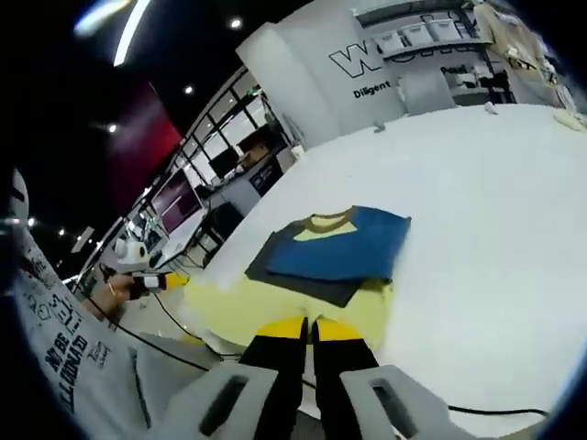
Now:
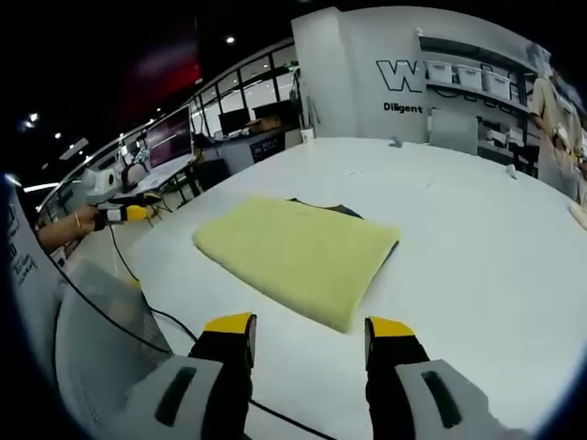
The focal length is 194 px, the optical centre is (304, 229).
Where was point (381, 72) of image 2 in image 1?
[337, 65]
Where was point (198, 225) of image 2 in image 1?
[235, 269]
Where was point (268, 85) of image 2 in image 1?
[241, 117]
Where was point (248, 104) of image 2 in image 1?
[230, 142]
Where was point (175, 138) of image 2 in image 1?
[181, 199]
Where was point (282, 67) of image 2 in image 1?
[247, 95]
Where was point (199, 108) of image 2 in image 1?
[187, 162]
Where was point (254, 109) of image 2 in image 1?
[238, 145]
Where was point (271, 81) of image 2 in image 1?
[242, 112]
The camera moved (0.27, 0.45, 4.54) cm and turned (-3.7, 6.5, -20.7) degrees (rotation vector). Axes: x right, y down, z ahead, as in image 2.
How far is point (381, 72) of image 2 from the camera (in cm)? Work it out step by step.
In image 1: (337, 65)
Lens distortion: too large to triangulate
Depth: about 179.7 cm
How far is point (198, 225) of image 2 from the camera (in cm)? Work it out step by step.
In image 1: (235, 269)
Lens distortion: too large to triangulate
Depth: about 45.8 cm
